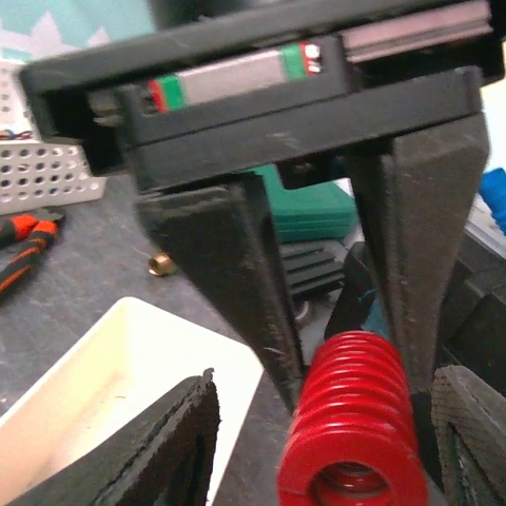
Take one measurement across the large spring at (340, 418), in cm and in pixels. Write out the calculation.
True span ~ 2.5 cm
Endpoints: (293, 418), (412, 418)
Apparent span = 412 - 293 = 119 px
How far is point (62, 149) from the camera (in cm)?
40.6
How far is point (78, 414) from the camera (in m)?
0.270
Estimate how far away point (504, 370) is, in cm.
27.3
